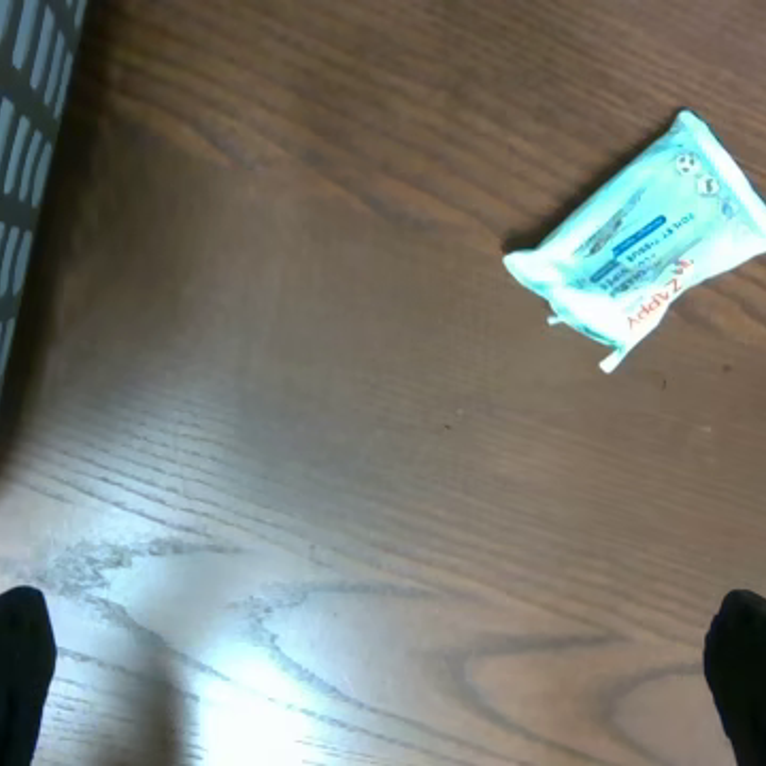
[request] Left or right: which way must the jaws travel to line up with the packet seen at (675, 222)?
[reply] Right.
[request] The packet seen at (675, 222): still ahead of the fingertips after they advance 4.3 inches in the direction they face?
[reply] Yes.
